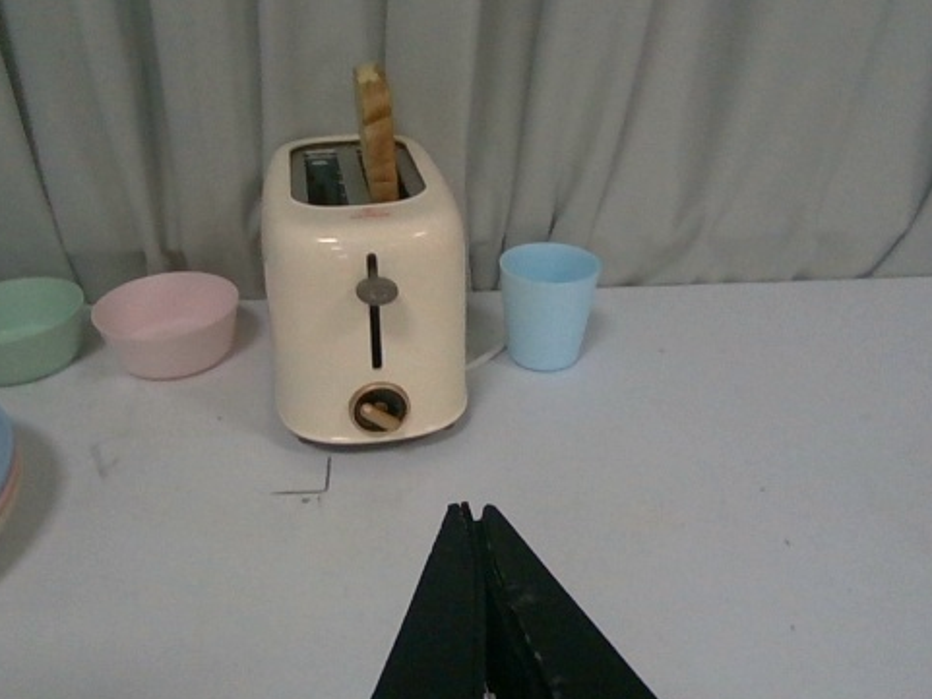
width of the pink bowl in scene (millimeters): 114
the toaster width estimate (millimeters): 126
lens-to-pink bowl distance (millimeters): 673
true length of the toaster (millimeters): 197
